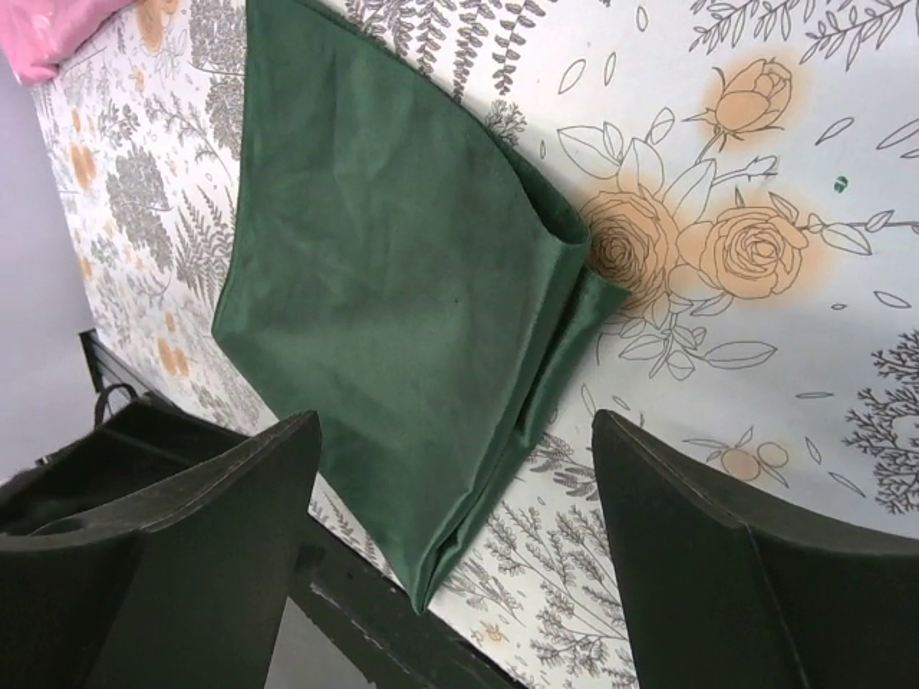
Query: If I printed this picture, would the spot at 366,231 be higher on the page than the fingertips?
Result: yes
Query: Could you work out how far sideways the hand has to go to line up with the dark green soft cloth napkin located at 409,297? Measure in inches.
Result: left by 0.9
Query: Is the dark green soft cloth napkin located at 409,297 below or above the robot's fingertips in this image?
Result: above
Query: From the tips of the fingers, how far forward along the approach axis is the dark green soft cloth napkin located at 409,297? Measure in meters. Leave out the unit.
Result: 0.103
